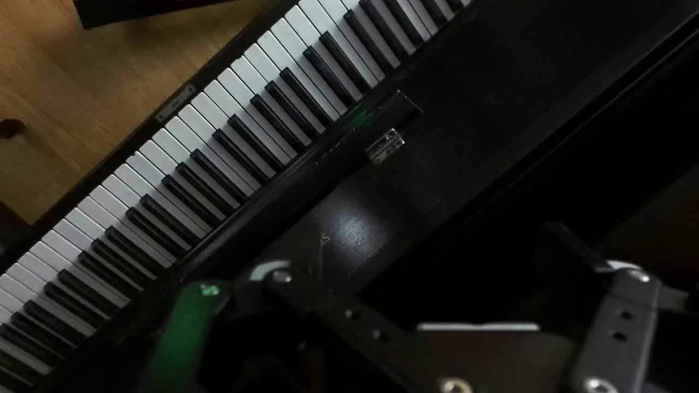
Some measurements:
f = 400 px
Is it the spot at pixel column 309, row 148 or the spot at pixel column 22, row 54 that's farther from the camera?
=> The spot at pixel column 22, row 54
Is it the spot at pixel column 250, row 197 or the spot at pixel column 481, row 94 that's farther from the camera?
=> The spot at pixel column 250, row 197
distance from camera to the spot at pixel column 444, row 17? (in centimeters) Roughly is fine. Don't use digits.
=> Fifty-six centimetres
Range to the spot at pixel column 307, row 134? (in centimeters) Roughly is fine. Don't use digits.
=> Fifty-seven centimetres
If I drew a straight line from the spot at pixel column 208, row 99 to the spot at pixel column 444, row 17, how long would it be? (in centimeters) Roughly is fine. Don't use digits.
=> Thirty-four centimetres
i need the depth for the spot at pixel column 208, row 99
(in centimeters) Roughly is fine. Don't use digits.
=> Fifty-four centimetres
